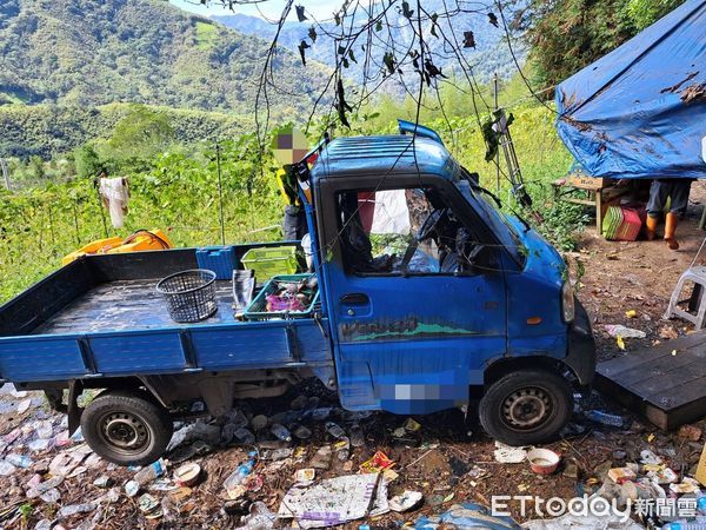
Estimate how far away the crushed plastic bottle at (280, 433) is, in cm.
378.3
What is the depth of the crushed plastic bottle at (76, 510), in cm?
324.8
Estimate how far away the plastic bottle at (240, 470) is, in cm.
343.6
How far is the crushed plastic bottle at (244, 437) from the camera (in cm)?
379.1
